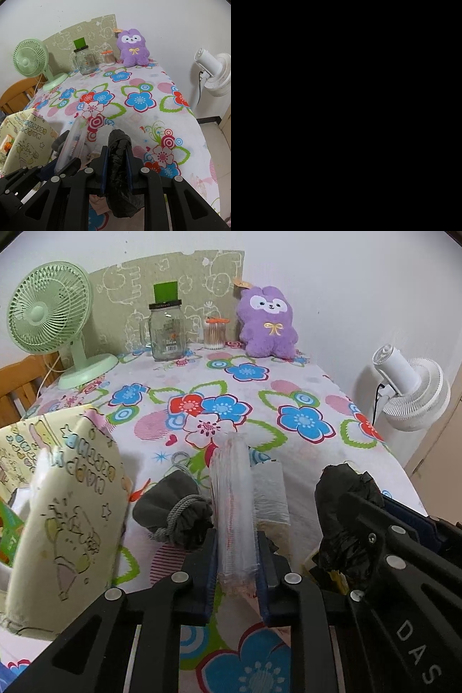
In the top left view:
In this image, the depth of the spot at pixel <111, 101> is roughly 0.30 meters.
The crumpled black plastic bag near <119, 159> is at a depth of 0.10 meters.
The distance between the lens and the spot at pixel <81, 122> is 0.18 meters.
Seen from the camera, the spot at pixel <97, 32> lies at a depth of 0.46 meters.
In this photo, of the spot at pixel <126, 33> and the spot at pixel <120, 62>, the more distant one is the spot at pixel <120, 62>.
The Euclidean distance from the crumpled black plastic bag near <119, 159> to the spot at pixel <97, 32> measures 0.62 meters.
The spot at pixel <126, 33> and the spot at pixel <107, 111> are 0.44 meters apart.
